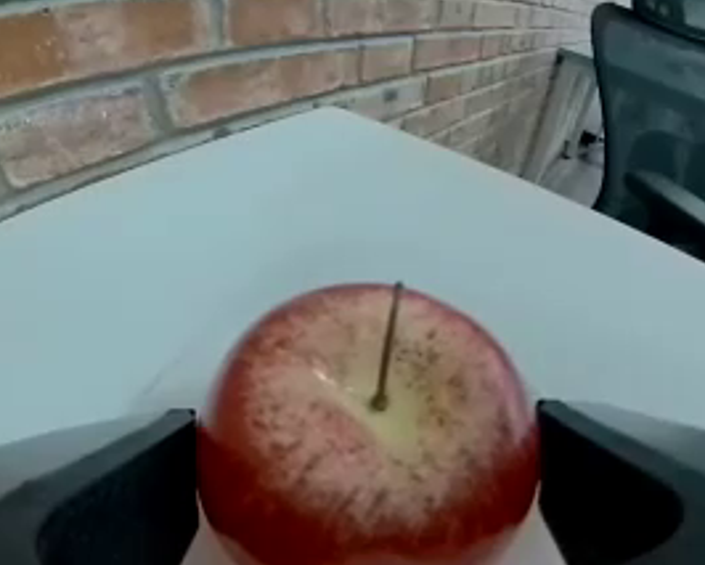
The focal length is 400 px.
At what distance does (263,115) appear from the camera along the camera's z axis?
0.338 meters

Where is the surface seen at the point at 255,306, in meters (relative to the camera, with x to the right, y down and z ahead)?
(-0.046, 0.012, 0.188)

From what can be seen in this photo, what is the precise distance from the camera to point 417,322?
0.326 feet

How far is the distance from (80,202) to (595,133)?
3.207 meters

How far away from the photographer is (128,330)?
17.0cm

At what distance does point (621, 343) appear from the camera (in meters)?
0.187

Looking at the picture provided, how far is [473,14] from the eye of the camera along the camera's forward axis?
21.31 inches

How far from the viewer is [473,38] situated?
1.913 ft

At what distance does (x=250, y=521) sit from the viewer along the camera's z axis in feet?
0.263

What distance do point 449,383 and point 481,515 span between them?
30mm

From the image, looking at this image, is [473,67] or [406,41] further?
[473,67]

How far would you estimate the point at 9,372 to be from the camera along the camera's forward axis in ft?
0.469

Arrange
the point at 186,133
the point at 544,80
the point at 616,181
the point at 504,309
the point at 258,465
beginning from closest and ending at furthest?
the point at 258,465 → the point at 504,309 → the point at 186,133 → the point at 616,181 → the point at 544,80

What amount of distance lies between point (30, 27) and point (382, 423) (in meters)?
0.266

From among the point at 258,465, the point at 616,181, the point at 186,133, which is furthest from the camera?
the point at 616,181

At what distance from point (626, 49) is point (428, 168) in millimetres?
732

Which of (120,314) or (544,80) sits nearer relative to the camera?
(120,314)

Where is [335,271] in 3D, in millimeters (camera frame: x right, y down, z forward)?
(-9, -6, 211)

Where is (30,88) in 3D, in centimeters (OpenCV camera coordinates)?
(-19.2, -10.7, 18.2)

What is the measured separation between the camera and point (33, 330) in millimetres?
160

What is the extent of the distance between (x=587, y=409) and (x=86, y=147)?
0.299 m

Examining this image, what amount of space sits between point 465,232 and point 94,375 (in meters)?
0.216

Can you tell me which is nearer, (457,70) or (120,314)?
(120,314)
